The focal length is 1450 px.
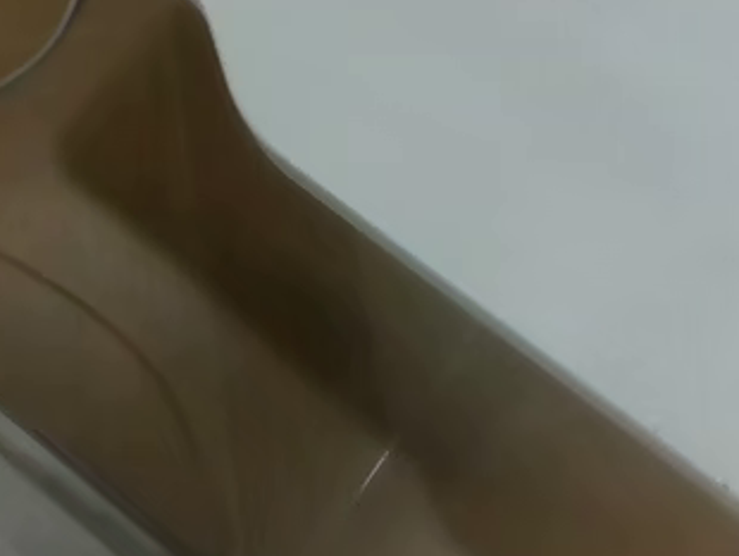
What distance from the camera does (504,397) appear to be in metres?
1.342

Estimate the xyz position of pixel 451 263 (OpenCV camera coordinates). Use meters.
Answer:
(0.023, -0.004, 0.408)

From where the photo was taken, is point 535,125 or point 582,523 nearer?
point 535,125

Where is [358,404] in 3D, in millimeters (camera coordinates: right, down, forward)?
(-10, 119, 1356)

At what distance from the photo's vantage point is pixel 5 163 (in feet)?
4.772

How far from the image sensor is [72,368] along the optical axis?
139.2cm

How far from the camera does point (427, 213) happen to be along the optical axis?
41.1cm

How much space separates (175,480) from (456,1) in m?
0.995

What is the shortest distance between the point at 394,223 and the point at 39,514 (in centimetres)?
40.9

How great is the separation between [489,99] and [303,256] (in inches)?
38.88

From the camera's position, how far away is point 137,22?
4.847ft

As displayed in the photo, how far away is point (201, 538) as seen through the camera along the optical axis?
134.0cm

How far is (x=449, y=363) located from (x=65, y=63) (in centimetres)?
50.2

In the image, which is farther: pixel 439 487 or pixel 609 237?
pixel 439 487

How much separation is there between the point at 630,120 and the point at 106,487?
1037 mm

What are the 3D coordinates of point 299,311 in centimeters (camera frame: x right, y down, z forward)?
(-6.7, 3.2, 138.4)

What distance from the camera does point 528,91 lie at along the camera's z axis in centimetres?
41.3

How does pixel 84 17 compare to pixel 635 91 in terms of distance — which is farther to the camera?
pixel 84 17

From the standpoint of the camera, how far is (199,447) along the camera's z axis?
1.361 meters

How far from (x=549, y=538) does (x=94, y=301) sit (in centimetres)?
48.9

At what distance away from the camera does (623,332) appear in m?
0.397
